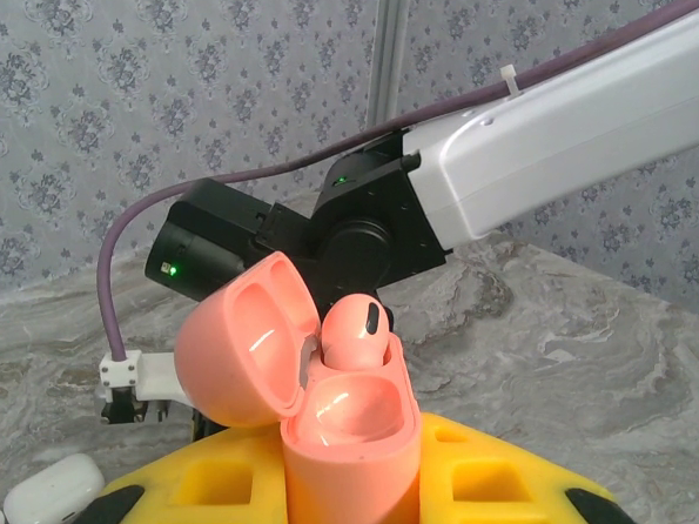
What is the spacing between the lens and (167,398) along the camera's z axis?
278 mm

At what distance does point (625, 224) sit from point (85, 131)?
763mm

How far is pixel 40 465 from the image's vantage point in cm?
35.9

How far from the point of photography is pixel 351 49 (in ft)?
2.692

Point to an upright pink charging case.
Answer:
(353, 455)

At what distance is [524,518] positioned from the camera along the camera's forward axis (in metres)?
0.056

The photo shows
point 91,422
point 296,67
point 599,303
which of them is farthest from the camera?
point 296,67

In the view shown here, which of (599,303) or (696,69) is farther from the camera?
(599,303)

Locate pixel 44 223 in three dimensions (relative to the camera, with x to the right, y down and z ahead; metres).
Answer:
(-0.371, -0.046, 0.553)

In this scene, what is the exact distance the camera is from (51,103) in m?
0.510

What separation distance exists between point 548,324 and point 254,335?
56.6 cm

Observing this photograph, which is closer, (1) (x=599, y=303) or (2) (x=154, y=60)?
(2) (x=154, y=60)

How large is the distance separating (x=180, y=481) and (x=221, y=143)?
0.690m

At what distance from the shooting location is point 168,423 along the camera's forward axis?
404mm

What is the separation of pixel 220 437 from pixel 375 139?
229 millimetres

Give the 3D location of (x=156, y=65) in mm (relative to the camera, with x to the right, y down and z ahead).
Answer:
(-244, -249, 580)

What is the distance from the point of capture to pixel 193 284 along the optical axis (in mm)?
264

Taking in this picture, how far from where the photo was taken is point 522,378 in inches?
19.12
